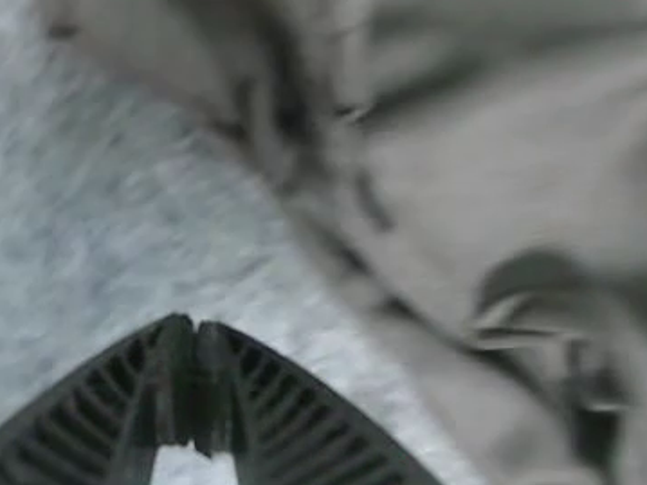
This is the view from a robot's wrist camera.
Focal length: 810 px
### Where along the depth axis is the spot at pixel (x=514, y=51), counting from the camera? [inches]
roughly 6.8 in

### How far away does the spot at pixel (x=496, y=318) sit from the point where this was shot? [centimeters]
roughly 16.8 cm

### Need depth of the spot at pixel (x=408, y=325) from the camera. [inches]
roughly 6.8 in

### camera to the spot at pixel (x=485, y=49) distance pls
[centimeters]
roughly 17.3 cm

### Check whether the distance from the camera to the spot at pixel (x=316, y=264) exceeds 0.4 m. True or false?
false

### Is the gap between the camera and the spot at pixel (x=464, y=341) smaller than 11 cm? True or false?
false

